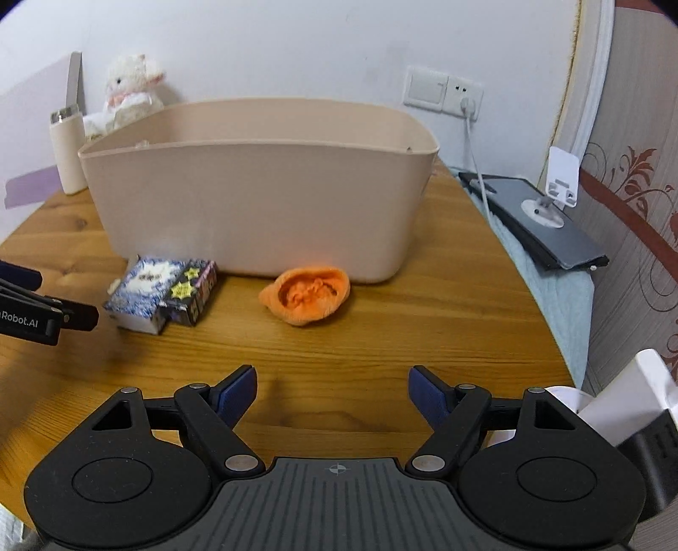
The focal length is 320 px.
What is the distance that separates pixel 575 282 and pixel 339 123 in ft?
1.583

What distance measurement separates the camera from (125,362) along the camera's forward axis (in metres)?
0.184

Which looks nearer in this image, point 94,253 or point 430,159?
point 430,159

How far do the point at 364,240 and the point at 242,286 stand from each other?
105 millimetres

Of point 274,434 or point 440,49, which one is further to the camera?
point 440,49

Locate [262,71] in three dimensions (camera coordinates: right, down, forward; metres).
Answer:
(-0.158, -0.470, 0.523)

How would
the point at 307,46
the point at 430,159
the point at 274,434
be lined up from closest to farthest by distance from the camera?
1. the point at 274,434
2. the point at 430,159
3. the point at 307,46

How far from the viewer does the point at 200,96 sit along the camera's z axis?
1.795 ft

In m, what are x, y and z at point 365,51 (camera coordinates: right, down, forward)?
(0.055, -0.498, 0.497)

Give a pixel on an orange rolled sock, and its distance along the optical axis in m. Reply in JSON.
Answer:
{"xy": [307, 296], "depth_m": 0.225}

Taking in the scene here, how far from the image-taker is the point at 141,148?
0.165 m

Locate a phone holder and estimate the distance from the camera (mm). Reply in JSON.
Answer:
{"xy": [538, 221], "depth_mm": 501}

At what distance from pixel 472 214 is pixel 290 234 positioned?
28.4 cm

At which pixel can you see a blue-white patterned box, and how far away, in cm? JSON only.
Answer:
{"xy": [141, 290], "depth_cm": 20.6}

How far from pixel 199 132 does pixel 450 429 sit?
0.422m

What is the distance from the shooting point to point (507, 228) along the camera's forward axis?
515 mm

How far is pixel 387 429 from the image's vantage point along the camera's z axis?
0.174 m

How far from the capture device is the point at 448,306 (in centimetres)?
25.6

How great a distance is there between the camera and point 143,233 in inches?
8.57

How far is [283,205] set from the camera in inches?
8.08
